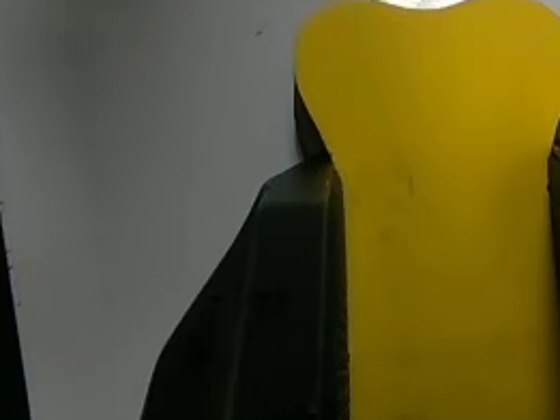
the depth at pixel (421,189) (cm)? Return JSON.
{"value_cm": 9.2}
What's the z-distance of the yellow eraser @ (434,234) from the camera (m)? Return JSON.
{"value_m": 0.090}
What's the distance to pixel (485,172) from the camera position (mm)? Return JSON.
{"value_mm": 92}
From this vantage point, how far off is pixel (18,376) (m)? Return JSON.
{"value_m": 0.124}
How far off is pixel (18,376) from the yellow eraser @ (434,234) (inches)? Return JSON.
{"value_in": 2.6}
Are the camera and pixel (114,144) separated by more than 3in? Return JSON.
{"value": true}
